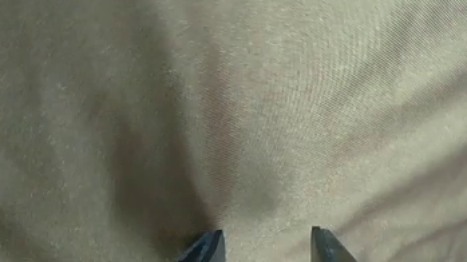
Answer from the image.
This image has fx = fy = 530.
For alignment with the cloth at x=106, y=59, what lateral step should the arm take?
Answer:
3.4 centimetres left.
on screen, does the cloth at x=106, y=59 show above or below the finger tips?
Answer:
The cloth at x=106, y=59 appears above the finger tips in the picture.
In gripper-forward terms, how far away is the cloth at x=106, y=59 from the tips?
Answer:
Estimated 1.2 centimetres.
